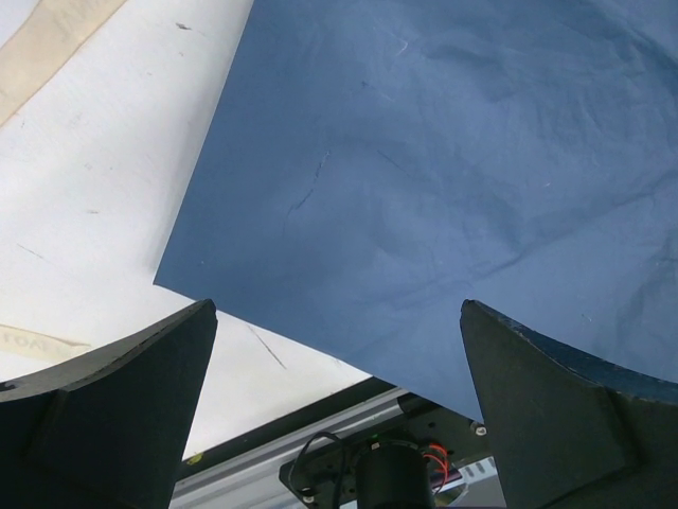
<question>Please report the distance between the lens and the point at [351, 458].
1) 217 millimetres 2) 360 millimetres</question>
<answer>2) 360 millimetres</answer>
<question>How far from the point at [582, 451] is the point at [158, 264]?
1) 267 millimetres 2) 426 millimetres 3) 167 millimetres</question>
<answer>1) 267 millimetres</answer>
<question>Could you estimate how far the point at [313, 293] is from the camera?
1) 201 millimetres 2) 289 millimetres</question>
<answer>2) 289 millimetres</answer>
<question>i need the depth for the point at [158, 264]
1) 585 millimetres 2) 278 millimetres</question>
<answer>2) 278 millimetres</answer>
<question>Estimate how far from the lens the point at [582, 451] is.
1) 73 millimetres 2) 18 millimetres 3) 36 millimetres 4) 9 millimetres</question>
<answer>1) 73 millimetres</answer>
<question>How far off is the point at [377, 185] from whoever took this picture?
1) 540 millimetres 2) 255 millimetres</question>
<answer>2) 255 millimetres</answer>
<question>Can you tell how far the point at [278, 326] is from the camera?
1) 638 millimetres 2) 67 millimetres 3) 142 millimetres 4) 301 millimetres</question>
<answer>4) 301 millimetres</answer>
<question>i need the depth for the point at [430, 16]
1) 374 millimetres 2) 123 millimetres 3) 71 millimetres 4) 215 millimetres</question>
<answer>4) 215 millimetres</answer>
